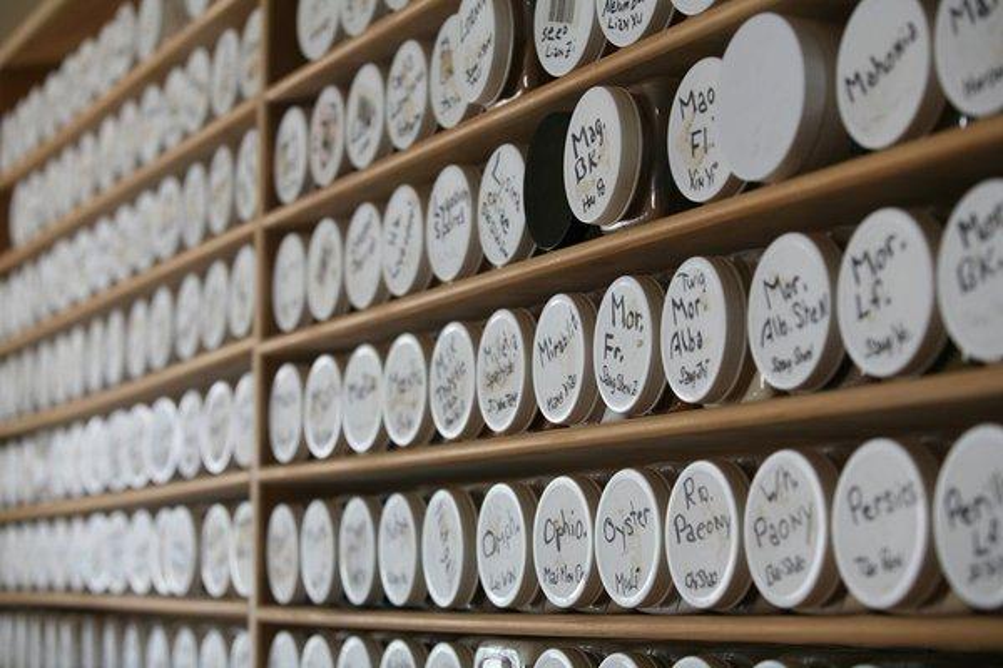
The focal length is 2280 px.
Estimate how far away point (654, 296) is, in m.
1.409
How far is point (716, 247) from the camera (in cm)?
141.5
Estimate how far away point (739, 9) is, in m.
1.326
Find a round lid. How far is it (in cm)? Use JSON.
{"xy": [890, 294], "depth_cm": 121.2}
